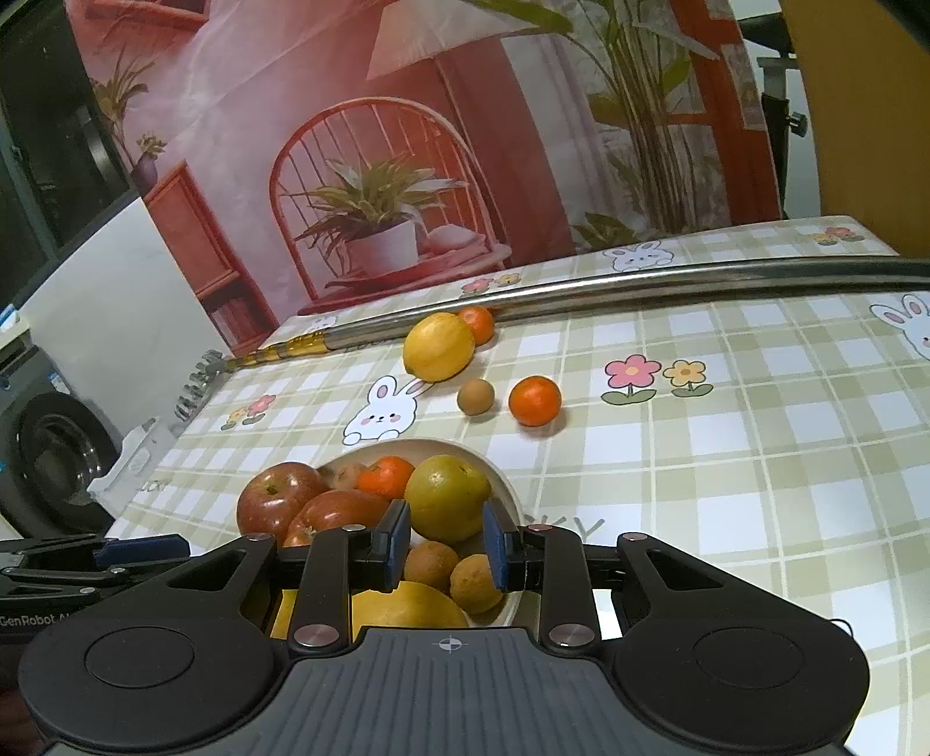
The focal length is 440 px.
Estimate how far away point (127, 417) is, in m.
1.330
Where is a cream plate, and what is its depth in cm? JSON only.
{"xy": [500, 483], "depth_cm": 22.8}
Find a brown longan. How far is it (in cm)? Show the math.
Position in the image: (475, 397)
Edges: (457, 397), (495, 397)
Size in pixels = 495 - 457 = 38 px
True size ≈ 2.9 cm
Distance from the camera = focal length * true size / size in pixels = 440 * 2.9 / 38 = 33.6 cm
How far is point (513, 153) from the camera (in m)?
0.611
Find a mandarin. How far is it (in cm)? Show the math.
Position in the image: (535, 400)
Edges: (512, 414), (559, 388)
Size in pixels = sqrt((559 - 512)^2 + (414 - 388)^2) = 54 px
True size ≈ 3.6 cm
Distance from the camera = focal length * true size / size in pixels = 440 * 3.6 / 54 = 29.3 cm
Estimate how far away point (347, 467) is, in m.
0.300
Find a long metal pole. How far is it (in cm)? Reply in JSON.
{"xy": [669, 285], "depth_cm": 33.1}
